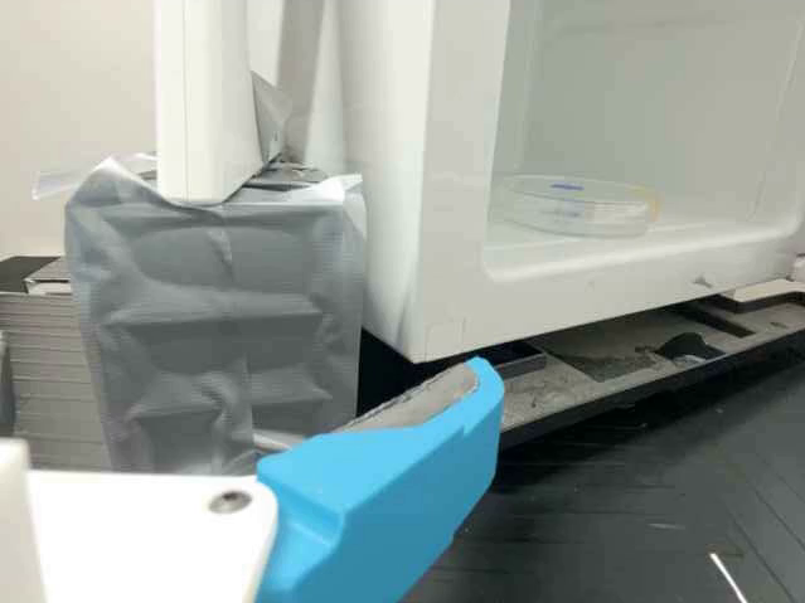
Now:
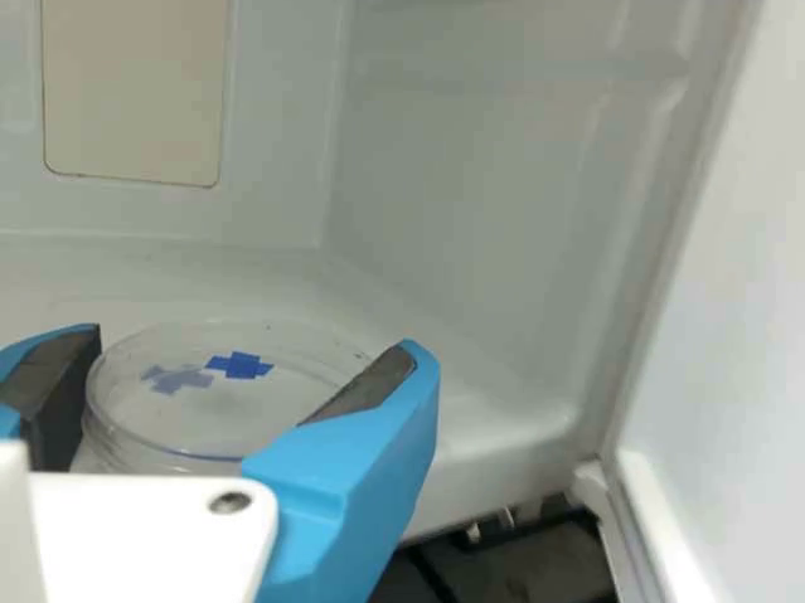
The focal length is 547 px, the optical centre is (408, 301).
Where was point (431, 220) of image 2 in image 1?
[649, 123]
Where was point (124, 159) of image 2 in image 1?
hidden
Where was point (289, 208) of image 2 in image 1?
[501, 143]
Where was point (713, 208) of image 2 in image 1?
out of view
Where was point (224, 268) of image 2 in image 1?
hidden
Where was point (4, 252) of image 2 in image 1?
hidden
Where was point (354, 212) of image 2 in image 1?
[560, 136]
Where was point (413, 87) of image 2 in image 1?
[620, 30]
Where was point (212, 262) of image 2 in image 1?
hidden
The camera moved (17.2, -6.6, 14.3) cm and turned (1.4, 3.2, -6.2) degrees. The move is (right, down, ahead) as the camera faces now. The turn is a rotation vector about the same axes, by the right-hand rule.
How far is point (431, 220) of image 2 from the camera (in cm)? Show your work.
Match in image 1: (649, 123)
Lens distortion: small
Corrected for the turn = (649, 123) rotated by (-1.4, -3.2, 6.2) degrees = (628, 166)
Shift in x = 628 - 431 = 197 px
Pixels from centre = 628 - 408 = 220 px
Depth = (focal length * move right - pixels from centre * move ahead) / shift = (547 * 17.2 - 220 * 14.3) / 197 = (9408.4 - 3146) / 197 = 6262.4 / 197 = 31.8 cm
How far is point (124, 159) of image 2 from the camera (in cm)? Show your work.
Match in image 1: hidden, so can't triangulate
Depth ≈ 37.2 cm
